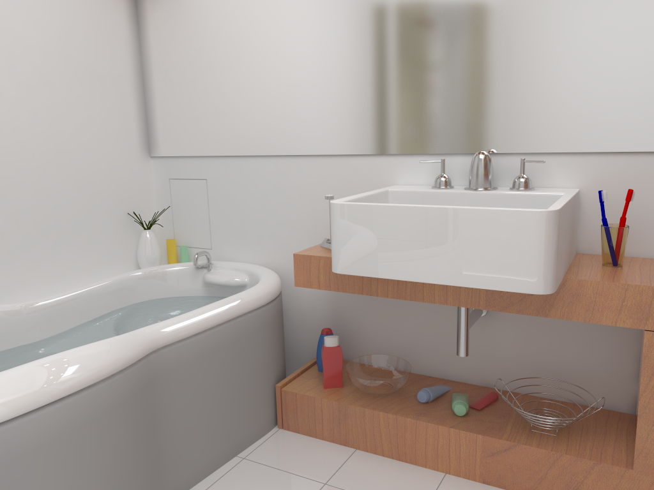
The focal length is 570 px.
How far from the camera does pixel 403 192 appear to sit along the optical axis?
2014mm

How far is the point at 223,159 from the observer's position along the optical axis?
2554mm

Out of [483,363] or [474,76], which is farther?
[483,363]

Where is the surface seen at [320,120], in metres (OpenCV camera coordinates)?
(-0.02, -0.50, 2.27)

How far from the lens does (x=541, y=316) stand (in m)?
1.64

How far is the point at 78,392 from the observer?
129 cm

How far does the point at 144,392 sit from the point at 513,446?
1.12 metres

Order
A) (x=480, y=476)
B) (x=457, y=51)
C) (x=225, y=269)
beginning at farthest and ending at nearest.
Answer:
1. (x=225, y=269)
2. (x=457, y=51)
3. (x=480, y=476)

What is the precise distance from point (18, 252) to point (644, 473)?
2.27 meters

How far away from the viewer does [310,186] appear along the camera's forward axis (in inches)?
92.8

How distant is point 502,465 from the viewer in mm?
1786

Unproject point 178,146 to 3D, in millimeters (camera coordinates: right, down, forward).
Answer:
(-697, -463, 2660)

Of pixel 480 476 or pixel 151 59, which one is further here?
pixel 151 59

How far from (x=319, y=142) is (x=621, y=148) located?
1092 mm

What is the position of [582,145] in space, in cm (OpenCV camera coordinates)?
(82, -32, 182)

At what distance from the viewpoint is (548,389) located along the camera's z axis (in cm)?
203

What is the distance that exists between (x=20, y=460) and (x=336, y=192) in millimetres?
1474

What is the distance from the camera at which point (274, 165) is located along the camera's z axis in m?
2.43

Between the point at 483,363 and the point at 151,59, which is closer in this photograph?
the point at 483,363

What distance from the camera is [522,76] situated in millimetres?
1874

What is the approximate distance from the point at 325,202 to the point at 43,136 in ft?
3.81

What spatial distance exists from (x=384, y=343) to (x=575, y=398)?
732 mm

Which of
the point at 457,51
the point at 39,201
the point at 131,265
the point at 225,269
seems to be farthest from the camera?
the point at 131,265
